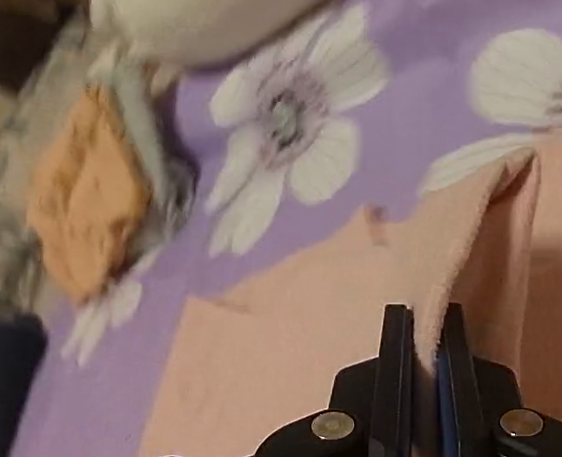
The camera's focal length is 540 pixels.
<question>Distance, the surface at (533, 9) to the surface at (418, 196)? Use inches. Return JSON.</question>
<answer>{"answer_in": 5.5}</answer>
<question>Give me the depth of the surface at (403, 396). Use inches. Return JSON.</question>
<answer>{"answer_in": 3.4}</answer>
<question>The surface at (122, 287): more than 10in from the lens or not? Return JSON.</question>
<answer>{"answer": true}</answer>
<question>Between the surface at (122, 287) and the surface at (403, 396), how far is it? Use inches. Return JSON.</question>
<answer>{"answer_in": 22.2}</answer>
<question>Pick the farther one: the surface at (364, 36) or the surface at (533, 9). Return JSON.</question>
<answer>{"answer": "surface at (364, 36)"}</answer>
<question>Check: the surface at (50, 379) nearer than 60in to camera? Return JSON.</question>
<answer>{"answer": true}</answer>
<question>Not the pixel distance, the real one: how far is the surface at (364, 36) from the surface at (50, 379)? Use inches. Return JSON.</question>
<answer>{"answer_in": 22.9}</answer>
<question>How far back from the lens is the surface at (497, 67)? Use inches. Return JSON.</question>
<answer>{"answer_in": 11.7}</answer>
